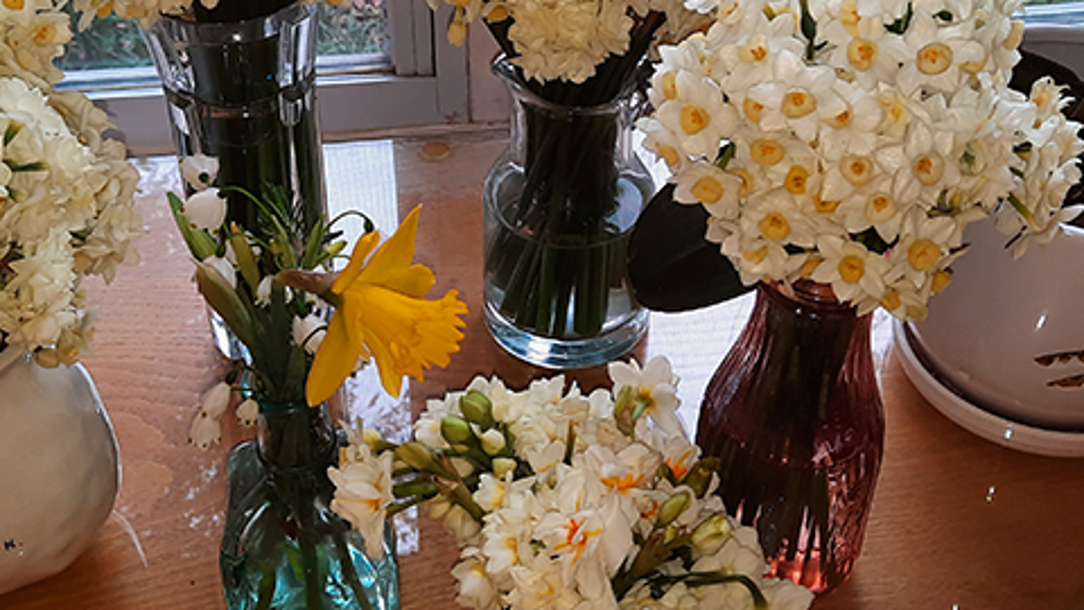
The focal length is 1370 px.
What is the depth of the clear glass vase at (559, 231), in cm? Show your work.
Opposite edges: (497, 59), (603, 364)
Real span ≈ 22.4 cm
Span in the image = sqrt((603 - 497)^2 + (364 - 59)^2) = 323 px
Distance from the camera = focal length * real span / span in the image = 1370 * 22.4 / 323 = 95.0 cm
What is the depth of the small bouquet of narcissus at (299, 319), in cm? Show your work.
Opposite edges: (205, 300), (464, 302)
Real span ≈ 13.2 cm
Span in the image = sqrt((464 - 205)^2 + (302 - 300)^2) = 259 px
Distance from the camera = focal length * real span / span in the image = 1370 * 13.2 / 259 = 69.8 cm
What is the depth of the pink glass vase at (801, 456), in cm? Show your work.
Opposite edges: (844, 303), (777, 574)
Real span ≈ 16.6 cm
Span in the image = sqrt((844 - 777)^2 + (574 - 303)^2) = 279 px
Distance from the camera = focal length * real span / span in the image = 1370 * 16.6 / 279 = 81.5 cm
